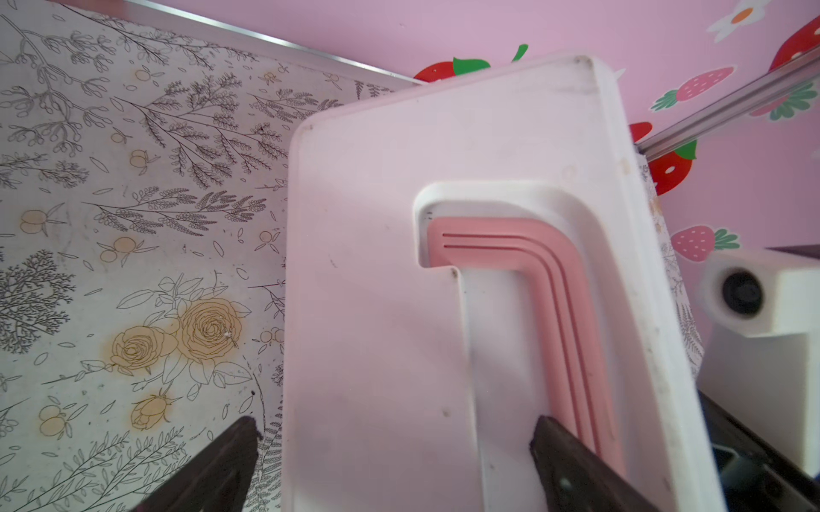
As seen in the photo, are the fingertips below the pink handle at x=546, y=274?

Yes.

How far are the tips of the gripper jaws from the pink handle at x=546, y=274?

Approx. 72 millimetres.

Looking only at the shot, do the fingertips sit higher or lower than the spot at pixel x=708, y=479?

Higher.

